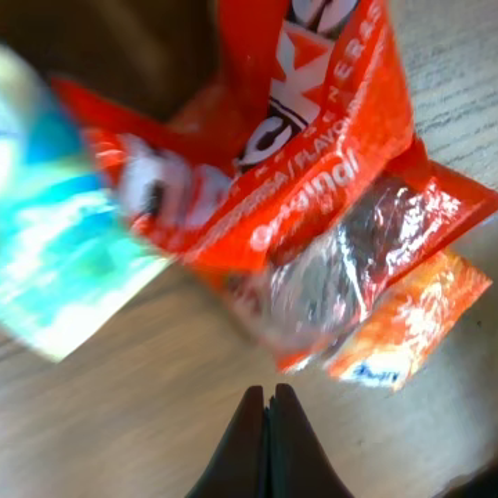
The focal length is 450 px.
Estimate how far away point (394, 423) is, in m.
0.279
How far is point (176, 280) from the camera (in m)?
0.168
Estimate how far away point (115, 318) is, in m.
0.166
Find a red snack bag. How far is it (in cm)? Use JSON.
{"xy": [295, 129], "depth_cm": 10.5}
